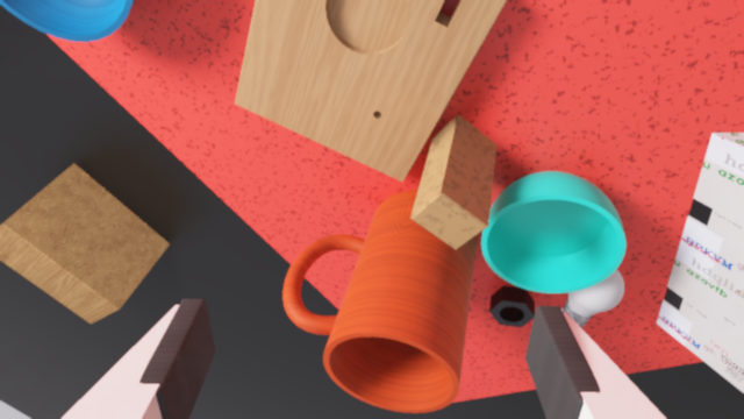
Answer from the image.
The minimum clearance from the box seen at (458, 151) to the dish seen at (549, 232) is 17 millimetres.
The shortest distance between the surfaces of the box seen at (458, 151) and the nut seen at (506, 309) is 99 millimetres.
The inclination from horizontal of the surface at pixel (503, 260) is 84 deg.
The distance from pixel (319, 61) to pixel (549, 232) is 161 millimetres.
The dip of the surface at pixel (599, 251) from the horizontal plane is 78 deg.
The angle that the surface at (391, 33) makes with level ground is 0 deg.
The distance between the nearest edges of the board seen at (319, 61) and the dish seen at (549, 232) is 49 millimetres.
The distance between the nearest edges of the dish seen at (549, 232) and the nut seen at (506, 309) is 34 millimetres.
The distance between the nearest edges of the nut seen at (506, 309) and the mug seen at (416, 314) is 34 millimetres.
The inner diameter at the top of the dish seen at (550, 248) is 67 millimetres.
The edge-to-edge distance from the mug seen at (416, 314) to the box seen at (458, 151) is 26 millimetres.
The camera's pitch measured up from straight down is 43 deg.
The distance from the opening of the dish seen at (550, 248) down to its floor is 23 millimetres.
